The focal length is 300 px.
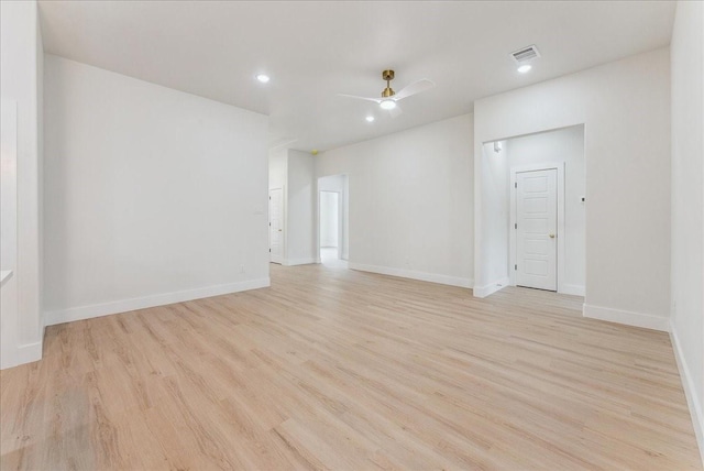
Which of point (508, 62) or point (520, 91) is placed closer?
point (508, 62)

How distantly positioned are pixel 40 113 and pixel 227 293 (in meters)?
3.07

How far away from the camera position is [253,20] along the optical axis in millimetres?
2811

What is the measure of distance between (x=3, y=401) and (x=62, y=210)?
7.61 feet

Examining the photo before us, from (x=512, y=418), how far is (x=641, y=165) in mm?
3321

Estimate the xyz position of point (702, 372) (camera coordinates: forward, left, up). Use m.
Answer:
(1.64, -1.92, -0.75)

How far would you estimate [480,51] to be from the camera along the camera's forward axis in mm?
3287

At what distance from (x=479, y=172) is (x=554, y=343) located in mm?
2729

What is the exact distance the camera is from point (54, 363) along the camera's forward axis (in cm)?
249

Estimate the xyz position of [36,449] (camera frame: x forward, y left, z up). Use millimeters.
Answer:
(1544, 1630, -1106)

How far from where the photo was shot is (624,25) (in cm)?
286

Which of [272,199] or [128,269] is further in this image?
[272,199]

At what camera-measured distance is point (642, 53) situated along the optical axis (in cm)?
332

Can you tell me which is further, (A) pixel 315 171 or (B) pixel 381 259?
(A) pixel 315 171

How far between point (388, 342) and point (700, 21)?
3.06m

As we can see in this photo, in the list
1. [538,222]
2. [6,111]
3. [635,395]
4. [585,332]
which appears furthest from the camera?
[538,222]

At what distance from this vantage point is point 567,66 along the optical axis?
359 cm

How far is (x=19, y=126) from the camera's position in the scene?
2.54 meters

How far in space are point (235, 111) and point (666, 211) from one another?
5855 millimetres

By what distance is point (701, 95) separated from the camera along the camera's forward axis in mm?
1713

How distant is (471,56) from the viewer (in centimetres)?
340

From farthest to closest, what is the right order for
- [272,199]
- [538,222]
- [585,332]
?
[272,199] → [538,222] → [585,332]

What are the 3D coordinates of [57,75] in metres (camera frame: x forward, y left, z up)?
(3.45, 3.40, 1.85)
